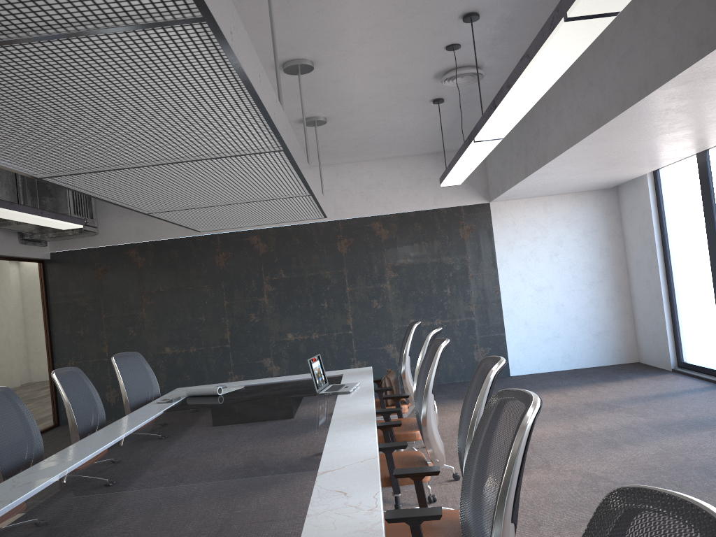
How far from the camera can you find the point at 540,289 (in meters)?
9.01

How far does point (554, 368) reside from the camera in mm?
8972

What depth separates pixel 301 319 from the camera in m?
9.04

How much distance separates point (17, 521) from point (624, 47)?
14.5 ft

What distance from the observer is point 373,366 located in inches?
355

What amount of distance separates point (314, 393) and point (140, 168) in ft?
7.31

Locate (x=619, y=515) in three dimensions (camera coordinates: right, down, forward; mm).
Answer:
(414, 392, 983)

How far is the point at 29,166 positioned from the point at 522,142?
5293 millimetres

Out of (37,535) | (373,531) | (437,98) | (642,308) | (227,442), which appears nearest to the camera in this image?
(373,531)

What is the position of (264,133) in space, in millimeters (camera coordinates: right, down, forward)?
(-450, -653, 2991)

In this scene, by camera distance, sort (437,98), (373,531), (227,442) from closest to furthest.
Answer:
(373,531)
(227,442)
(437,98)

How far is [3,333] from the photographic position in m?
7.97

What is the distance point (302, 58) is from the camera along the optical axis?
484cm

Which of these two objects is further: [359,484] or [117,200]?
[117,200]

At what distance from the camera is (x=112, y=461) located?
3321 millimetres

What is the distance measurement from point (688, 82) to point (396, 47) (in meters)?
2.10

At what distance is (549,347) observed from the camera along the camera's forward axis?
8.99 meters

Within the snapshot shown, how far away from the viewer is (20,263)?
8537mm

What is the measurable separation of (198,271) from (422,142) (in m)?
3.72

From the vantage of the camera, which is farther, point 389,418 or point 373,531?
point 389,418

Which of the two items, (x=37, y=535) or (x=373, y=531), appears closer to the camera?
(x=373, y=531)

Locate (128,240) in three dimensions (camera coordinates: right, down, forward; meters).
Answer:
(-3.38, -0.41, 9.11)

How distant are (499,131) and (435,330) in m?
1.45
